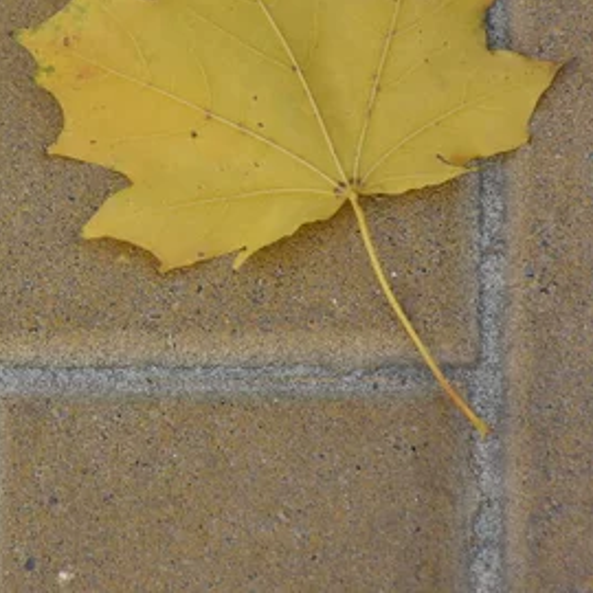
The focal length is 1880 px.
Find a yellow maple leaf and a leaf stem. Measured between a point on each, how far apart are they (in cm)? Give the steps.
Yellow maple leaf: at (282, 71), depth ≈ 38.0 cm
Leaf stem: at (407, 323), depth ≈ 38.7 cm
Offset in the image plane ≈ 5.8 cm
Depth offset = 38.7 − 38.0 = 0.7 cm
Total distance = √(offset in the image plane² + depth offset²) = √(5.8² + 0.7²) = 5.8 cm
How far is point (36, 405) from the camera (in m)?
0.40
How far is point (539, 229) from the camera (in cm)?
39.5
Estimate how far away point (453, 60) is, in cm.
38.3
